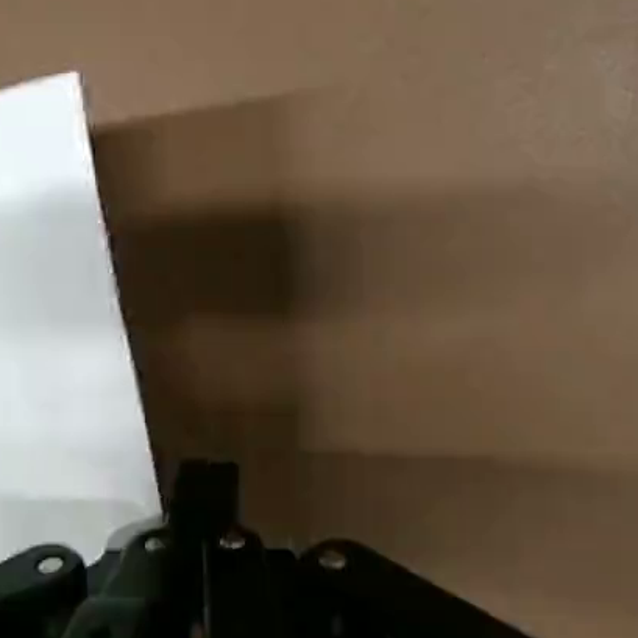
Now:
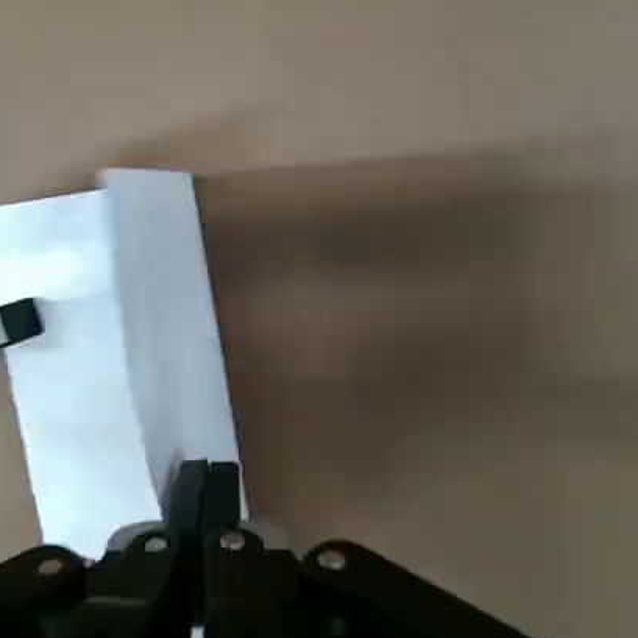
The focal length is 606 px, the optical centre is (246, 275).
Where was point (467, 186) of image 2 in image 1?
[139, 176]
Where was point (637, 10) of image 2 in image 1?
out of view
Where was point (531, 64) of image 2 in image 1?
[201, 25]
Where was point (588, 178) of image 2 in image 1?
[265, 169]
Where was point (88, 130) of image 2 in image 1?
out of view
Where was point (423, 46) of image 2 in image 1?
out of view
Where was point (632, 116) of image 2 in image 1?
[307, 93]
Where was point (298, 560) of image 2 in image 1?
on the gripper
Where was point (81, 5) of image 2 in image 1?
out of view
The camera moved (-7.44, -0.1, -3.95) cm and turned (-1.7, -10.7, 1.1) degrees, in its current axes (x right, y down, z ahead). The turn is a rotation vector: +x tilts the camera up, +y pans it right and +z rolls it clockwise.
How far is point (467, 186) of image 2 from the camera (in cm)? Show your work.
In image 1: (139, 176)
Lens distortion: small
Without the rotation = (139, 176) rotated by (1.7, 10.7, -1.1) degrees = (251, 160)
Disparity in x = 251 - 467 = -216 px
Pixels from centre = 251 - 246 = 5 px
Depth = (focal length · move right - pixels from centre · move ahead) / disparity = (606 · (-7.44) - 5 · (-3.95)) / (-216) = (-4508.64 - (-19.75)) / (-216) = -4488.89 / (-216) = 20.8 cm
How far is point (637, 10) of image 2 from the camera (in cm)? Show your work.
In image 1: out of view, so can't triangulate
Estimated depth ≈ 17.3 cm
